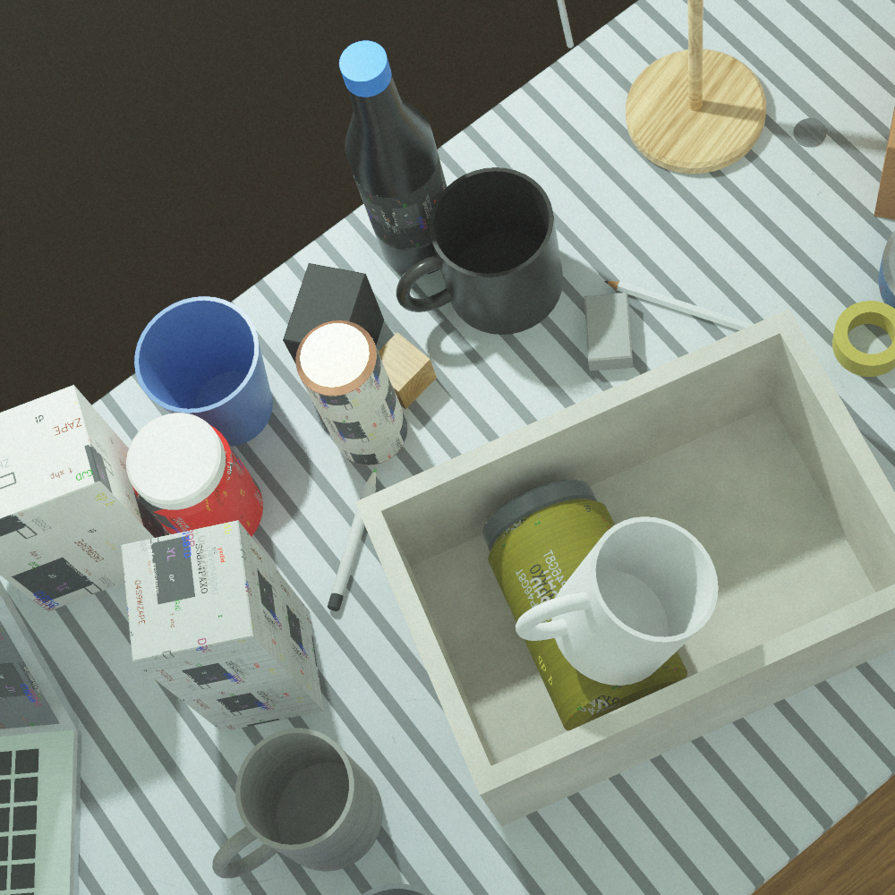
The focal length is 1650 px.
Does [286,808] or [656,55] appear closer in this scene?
[286,808]

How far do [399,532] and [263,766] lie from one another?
0.172m

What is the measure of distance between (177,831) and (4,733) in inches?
5.46

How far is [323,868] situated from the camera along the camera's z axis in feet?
3.482

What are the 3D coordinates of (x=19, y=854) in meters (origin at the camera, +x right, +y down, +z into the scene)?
(-0.284, 0.269, 1.092)

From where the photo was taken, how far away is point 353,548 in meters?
1.144

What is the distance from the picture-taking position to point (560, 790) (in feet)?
3.422

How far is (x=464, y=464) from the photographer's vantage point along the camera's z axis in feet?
3.395

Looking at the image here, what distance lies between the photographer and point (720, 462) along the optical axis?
3.725ft

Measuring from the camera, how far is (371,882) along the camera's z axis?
1.067 metres

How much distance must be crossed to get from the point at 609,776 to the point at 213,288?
3.094ft

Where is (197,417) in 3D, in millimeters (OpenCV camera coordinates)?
(-164, -20, 1084)

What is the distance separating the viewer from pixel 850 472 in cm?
101.7

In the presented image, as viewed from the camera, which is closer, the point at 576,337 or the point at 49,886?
the point at 49,886

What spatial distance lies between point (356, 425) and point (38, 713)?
287 millimetres

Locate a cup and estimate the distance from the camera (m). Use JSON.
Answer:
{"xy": [207, 366], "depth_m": 1.199}

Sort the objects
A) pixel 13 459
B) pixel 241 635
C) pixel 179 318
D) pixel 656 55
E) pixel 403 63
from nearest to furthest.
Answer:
pixel 241 635 → pixel 13 459 → pixel 179 318 → pixel 656 55 → pixel 403 63

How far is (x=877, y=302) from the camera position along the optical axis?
3.758 feet
